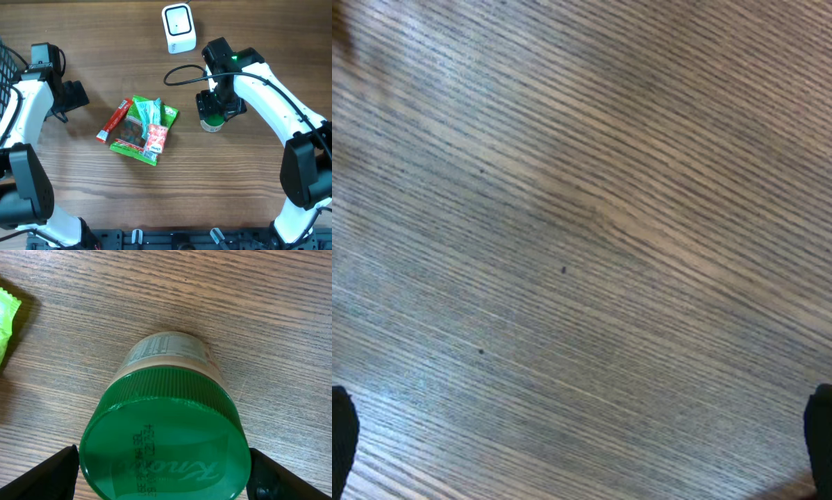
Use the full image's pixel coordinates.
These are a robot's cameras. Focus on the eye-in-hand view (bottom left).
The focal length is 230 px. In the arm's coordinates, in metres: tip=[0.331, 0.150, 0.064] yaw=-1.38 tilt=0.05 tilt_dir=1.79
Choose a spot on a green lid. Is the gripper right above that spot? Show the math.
Green lid: at (164, 445)
Going straight down, the gripper lands at: (160, 458)
Offset right in the picture ≈ 0.002 m
Offset up in the picture ≈ 0.015 m
Picture right, in the arm's axes = (cos(yaw), sin(yaw)) = (cos(-1.38), sin(-1.38)) = (0.190, -0.982)
Picture up, in the arm's axes = (-sin(yaw), cos(yaw)) = (0.982, 0.190)
Move = offset right × picture right + offset up × picture up = 0.002 × (0.190, -0.982) + 0.015 × (0.982, 0.190) = (0.015, 0.001) m
Target = tip + move = (0.331, 0.150) + (0.015, 0.001) = (0.346, 0.151) m
Distance to move = √(0.015² + 0.001²) = 0.015 m
Lined up (within 0.02 m)? 0.015 < 0.02, so yes
